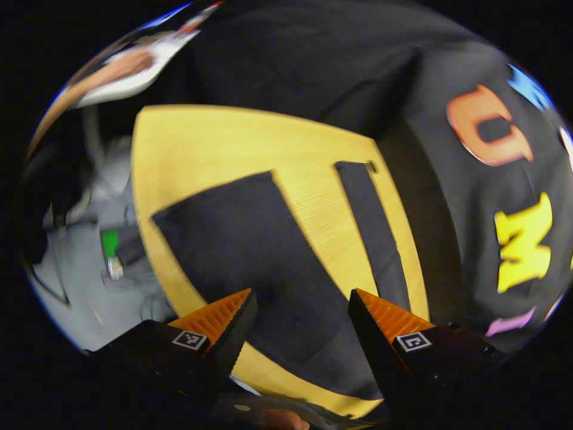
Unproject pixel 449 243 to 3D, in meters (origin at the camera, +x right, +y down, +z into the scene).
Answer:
(0.571, 0.114, 0.487)

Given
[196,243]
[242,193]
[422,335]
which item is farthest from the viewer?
[242,193]

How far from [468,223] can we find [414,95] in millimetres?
580

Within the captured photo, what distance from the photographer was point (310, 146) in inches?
12.76

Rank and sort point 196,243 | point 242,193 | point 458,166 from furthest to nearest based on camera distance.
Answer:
point 458,166 > point 242,193 > point 196,243

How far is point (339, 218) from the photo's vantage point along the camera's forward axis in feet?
1.079

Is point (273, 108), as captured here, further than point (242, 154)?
Yes

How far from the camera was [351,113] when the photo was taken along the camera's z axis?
0.653 metres

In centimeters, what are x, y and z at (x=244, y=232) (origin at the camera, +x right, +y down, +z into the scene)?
(-4.9, 2.3, 21.5)

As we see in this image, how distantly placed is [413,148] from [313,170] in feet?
1.662

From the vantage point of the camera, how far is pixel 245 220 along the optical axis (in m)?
0.219

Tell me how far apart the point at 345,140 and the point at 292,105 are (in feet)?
1.245

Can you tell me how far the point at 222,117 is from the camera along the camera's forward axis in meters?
0.226

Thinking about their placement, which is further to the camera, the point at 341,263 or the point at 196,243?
the point at 341,263

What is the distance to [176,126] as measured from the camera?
0.609 feet

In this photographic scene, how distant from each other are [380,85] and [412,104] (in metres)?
0.150

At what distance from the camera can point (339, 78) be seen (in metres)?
0.520

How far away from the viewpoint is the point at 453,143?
43.2 cm

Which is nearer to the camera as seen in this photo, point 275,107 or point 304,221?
point 304,221

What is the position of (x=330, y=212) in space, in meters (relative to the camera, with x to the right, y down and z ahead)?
(0.075, -0.005, 0.318)

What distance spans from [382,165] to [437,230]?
1.094 feet

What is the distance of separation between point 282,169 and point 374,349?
261 millimetres

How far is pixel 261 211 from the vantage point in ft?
0.775
